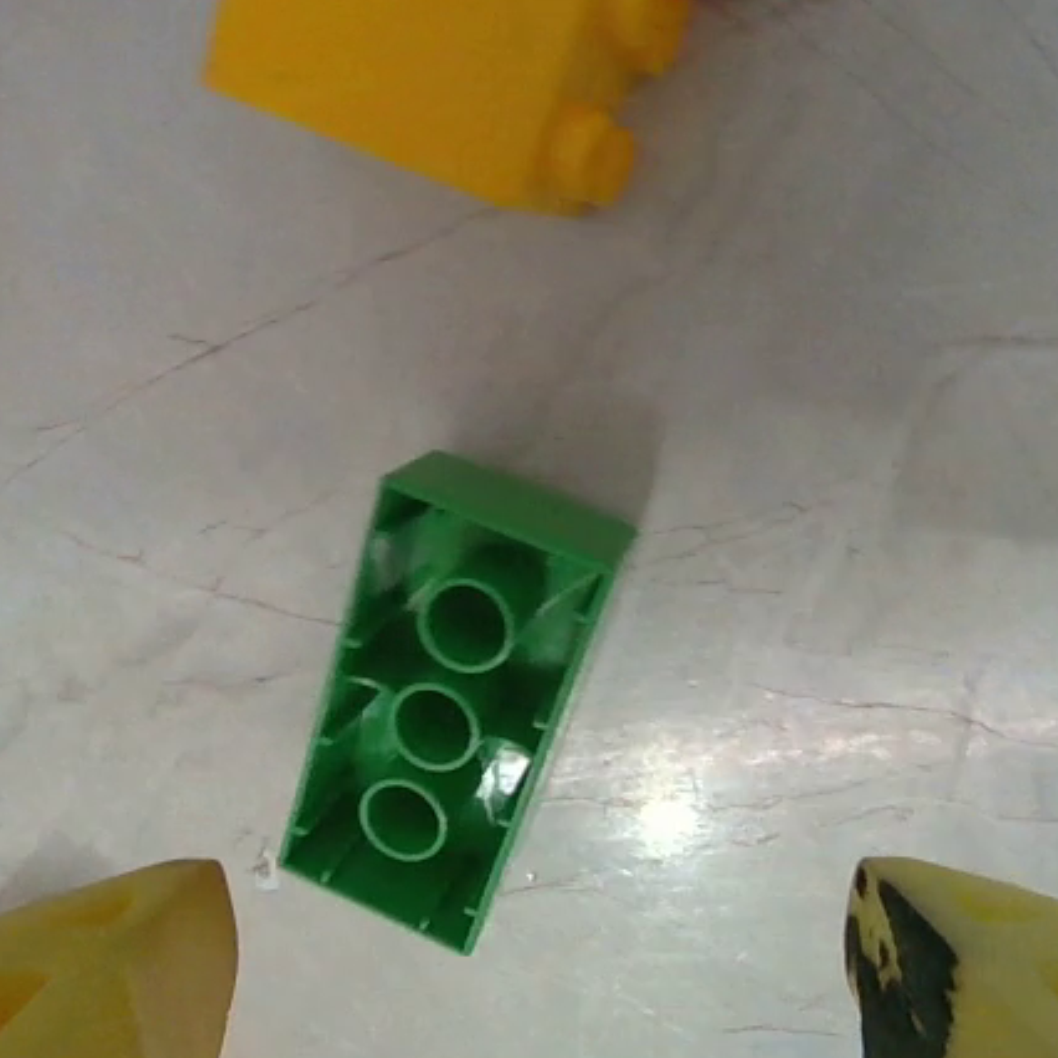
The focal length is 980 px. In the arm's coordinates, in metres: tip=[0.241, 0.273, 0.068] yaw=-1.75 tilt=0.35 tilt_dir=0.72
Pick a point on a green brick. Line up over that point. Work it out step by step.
Green brick: at (455, 701)
Where the gripper would land: (638, 688)
Error right in the image ≈ -0.020 m
Error up in the image ≈ 0.005 m
Image right, in the arm's axes = (cos(yaw), sin(yaw)) = (cos(-1.75), sin(-1.75)) = (-0.178, -0.984)
Image up, in the arm's axes = (-sin(yaw), cos(yaw)) = (0.984, -0.178)
Move = error right × image right + error up × image up = -0.020 × (-0.178, -0.984) + 0.005 × (0.984, -0.178) = (0.008, 0.019) m
Target = tip + move = (0.241, 0.273) + (0.008, 0.019) = (0.249, 0.292) m
Length of the move = √(0.008² + 0.019²) = 0.021 m
Lined up already (within 0.02 m)? 0.021 ≥ 0.02, so no
